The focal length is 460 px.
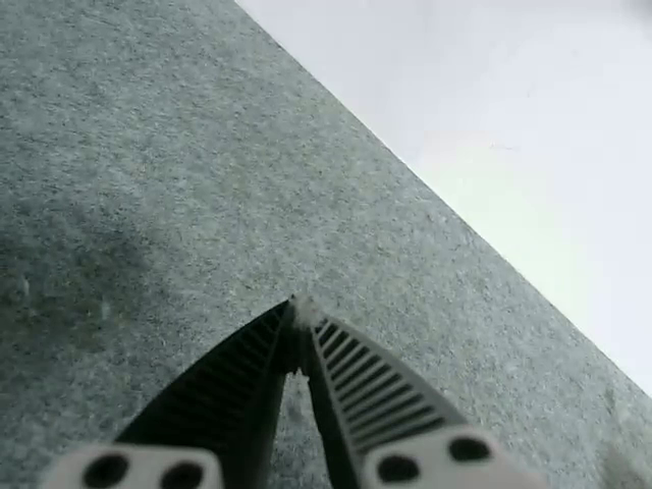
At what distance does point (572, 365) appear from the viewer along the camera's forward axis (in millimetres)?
395

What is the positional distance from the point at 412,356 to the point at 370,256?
0.078 meters

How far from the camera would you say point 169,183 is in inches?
11.12

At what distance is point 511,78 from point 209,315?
29.2cm

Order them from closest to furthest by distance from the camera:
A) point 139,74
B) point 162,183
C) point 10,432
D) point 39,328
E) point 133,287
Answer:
point 10,432
point 39,328
point 133,287
point 162,183
point 139,74

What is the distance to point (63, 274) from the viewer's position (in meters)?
0.219

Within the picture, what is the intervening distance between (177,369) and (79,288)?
60 mm

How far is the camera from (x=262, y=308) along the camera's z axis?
26.5 centimetres

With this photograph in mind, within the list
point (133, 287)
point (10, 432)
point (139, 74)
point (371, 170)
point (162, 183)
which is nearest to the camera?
point (10, 432)

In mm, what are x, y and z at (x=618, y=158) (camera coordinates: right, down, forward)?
(224, -65, 353)

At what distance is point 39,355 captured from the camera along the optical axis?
0.641 feet

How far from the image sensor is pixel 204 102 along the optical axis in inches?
13.49

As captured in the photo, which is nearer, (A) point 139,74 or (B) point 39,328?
(B) point 39,328

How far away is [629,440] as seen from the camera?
377mm

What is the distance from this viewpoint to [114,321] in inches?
8.62

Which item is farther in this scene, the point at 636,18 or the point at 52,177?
the point at 636,18

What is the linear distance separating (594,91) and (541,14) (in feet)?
0.223

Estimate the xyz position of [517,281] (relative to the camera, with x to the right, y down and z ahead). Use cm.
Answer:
(17.6, 3.5, 42.5)

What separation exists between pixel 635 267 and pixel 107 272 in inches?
15.73

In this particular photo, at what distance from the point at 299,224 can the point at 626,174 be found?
25.7 centimetres

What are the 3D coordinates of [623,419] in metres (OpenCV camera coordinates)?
(0.253, 0.149, 0.391)

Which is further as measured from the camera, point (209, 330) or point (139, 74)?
point (139, 74)

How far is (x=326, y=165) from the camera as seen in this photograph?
37.6 centimetres
